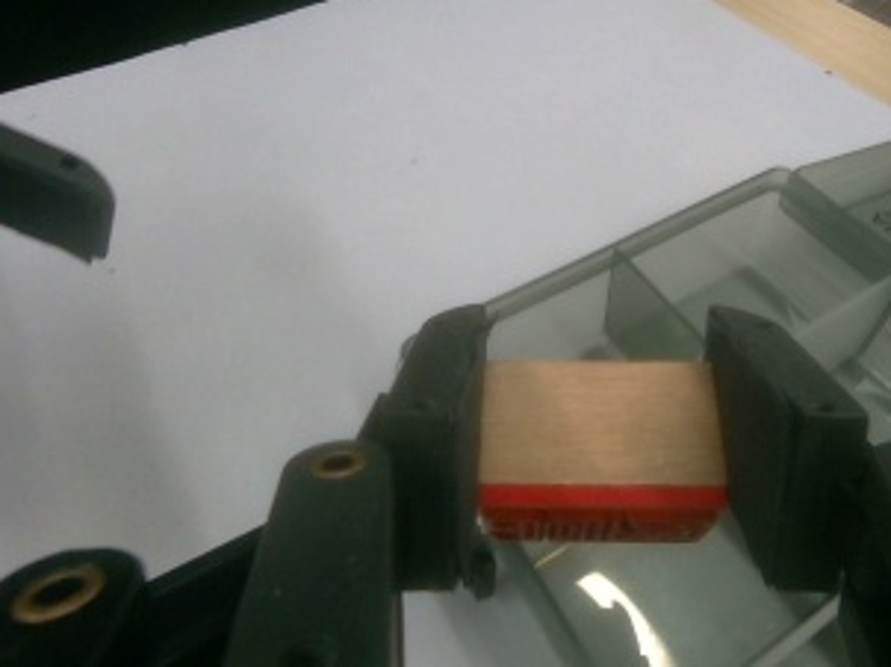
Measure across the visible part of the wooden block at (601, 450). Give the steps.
Actual size ≈ 2.4 cm
Opposite edges: (601, 361), (601, 541)
Apparent size = 541 − 361 = 180 px
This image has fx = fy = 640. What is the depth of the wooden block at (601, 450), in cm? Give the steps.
Distance = focal length × actual size ÷ apparent size = 640 × 2.4 ÷ 180 = 8.5 cm
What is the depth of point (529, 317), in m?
0.171
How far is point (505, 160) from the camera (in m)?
0.262
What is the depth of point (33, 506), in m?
0.171
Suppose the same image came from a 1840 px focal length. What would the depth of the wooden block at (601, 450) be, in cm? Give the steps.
Distance = focal length × actual size ÷ apparent size = 1840 × 2.4 ÷ 180 = 24.5 cm
